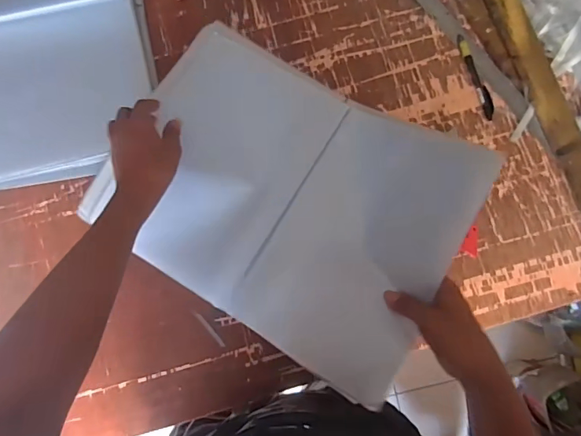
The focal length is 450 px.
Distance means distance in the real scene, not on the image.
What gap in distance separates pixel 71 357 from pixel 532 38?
0.735 metres

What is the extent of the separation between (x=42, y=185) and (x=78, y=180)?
0.052m

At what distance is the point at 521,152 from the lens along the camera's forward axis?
0.674 metres

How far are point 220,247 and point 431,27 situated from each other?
0.462m

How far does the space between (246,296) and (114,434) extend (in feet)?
0.844

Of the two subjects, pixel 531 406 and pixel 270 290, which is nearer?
pixel 270 290

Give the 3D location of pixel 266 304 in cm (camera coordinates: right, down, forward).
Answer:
(-3.4, 11.9, 61.6)

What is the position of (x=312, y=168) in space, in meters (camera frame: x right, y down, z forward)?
(0.030, -0.070, 0.630)

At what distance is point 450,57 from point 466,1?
9.0 cm

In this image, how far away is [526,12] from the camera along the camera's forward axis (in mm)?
683

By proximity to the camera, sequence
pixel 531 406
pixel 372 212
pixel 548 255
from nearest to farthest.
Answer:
pixel 372 212
pixel 548 255
pixel 531 406

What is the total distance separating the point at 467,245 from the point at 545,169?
0.539 ft

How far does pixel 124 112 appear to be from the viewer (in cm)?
56.4

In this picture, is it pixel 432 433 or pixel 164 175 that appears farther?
pixel 432 433

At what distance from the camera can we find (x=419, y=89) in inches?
26.72

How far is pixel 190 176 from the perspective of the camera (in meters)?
0.629

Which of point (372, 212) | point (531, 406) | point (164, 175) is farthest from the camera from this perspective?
point (531, 406)

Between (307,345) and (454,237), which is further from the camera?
(307,345)

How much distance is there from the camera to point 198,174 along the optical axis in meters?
0.631

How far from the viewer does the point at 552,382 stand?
125.5cm

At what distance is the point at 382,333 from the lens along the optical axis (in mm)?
562

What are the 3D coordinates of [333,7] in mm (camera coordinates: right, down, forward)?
(66, -325, 694)

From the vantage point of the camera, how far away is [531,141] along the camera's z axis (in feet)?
2.204
